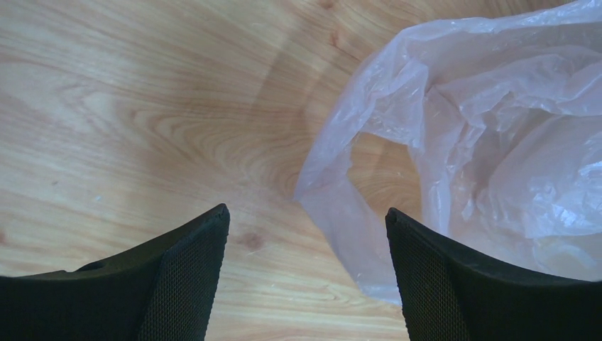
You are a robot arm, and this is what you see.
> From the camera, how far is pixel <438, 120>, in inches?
I'd estimate 9 in.
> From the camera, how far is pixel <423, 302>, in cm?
Depth: 10 cm.
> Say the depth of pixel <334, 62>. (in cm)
It's roughly 19 cm from the lens.
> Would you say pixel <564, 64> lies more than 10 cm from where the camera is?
Yes
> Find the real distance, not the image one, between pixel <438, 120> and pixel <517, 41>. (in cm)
Close to 7 cm.
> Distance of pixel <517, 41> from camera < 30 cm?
Yes
